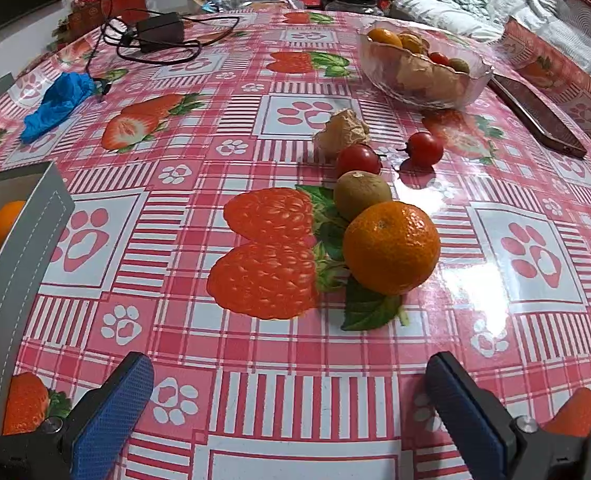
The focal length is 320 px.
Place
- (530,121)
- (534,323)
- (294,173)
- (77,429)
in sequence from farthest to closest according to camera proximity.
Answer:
(530,121) → (294,173) → (534,323) → (77,429)

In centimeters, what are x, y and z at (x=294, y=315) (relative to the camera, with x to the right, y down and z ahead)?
(0.0, 2.9, 12.1)

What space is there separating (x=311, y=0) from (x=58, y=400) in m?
1.653

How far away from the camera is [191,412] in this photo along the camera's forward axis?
3.76 inches

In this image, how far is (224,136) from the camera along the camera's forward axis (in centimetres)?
20.0

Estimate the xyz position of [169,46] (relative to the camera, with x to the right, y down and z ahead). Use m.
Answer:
(-0.168, -0.267, 0.357)

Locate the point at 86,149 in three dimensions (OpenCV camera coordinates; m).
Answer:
(-0.157, -0.072, 0.200)

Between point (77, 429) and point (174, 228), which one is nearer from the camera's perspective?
point (77, 429)

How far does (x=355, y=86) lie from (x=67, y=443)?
0.295 m

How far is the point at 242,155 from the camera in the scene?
0.610 ft

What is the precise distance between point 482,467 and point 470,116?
26.9 centimetres

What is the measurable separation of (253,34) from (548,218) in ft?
1.324

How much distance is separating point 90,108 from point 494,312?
35.3cm

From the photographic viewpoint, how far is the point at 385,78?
0.747 feet

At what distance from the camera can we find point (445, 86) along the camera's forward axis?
0.211 metres

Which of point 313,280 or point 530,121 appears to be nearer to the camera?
point 313,280

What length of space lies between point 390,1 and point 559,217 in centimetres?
240.2

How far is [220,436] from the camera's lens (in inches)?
3.58

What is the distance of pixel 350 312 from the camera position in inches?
4.82

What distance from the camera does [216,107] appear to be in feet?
0.743

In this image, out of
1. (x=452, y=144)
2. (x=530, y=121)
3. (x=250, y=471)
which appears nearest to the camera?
(x=250, y=471)

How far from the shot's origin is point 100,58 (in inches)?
14.76
